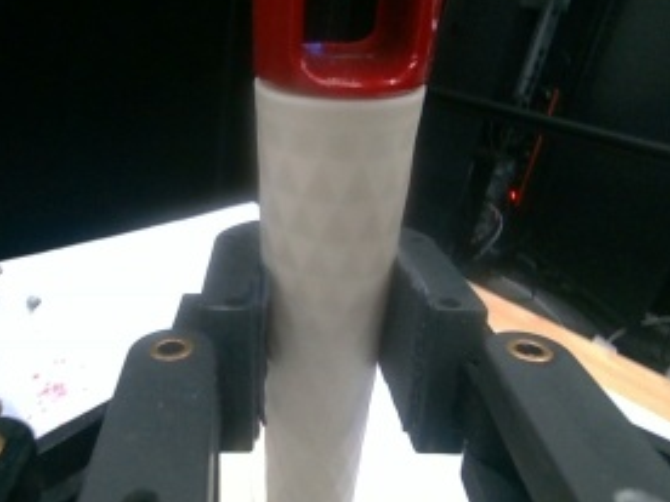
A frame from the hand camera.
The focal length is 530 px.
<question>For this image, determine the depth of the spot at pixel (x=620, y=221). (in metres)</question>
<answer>Close to 1.719 m.</answer>
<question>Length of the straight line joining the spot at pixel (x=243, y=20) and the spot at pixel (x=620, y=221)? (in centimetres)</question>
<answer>About 127.1 cm apart.</answer>
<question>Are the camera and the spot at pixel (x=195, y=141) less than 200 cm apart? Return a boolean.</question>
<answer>True</answer>
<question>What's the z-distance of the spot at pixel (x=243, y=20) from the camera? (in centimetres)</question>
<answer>Its depth is about 127.9 cm.</answer>
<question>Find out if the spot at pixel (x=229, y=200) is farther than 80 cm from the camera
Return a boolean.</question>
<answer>True</answer>
